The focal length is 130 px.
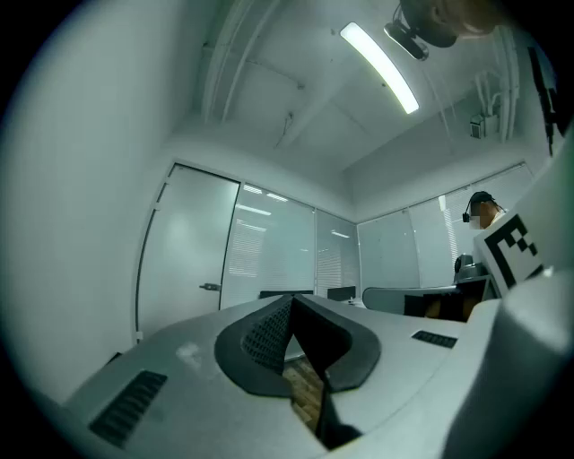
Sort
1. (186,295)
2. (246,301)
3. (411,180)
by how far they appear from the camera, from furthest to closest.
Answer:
(411,180)
(246,301)
(186,295)

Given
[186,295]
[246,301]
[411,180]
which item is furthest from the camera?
[411,180]

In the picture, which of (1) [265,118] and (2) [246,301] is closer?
(2) [246,301]

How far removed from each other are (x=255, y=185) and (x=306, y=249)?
1210 mm

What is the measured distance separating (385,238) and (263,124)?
3.171 m

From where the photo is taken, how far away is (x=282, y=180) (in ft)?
6.924

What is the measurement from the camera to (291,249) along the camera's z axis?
6.234ft

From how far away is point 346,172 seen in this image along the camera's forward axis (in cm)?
336.3

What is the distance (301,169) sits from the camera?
2428mm

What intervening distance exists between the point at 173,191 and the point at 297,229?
171.8cm

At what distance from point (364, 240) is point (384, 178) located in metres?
1.416

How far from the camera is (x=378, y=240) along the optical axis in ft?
8.025

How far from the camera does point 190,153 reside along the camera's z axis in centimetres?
142.2

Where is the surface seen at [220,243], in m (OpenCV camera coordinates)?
(-0.786, 0.176, 1.440)

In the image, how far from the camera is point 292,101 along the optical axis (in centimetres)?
174.4

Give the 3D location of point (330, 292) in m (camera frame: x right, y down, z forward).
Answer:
(0.671, 1.059, 2.040)

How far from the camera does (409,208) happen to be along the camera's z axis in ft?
6.557

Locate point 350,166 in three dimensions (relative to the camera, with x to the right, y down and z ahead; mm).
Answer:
(1639, -1666, 3295)

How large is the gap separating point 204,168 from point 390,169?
3369 mm

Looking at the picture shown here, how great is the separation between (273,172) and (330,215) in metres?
1.308

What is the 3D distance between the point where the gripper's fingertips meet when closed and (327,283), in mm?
2243

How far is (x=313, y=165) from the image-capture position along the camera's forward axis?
2.659 metres

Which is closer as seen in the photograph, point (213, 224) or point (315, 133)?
point (213, 224)

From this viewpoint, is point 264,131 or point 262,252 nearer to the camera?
point 262,252

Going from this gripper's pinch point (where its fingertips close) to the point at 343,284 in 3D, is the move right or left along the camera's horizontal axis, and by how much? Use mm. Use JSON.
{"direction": "right", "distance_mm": 970}

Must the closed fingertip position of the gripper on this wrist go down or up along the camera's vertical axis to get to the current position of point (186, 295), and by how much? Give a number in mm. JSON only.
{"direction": "down", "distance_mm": 643}

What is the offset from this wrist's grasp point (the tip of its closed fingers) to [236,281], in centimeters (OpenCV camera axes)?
(-60.8, 55.0, 131.2)
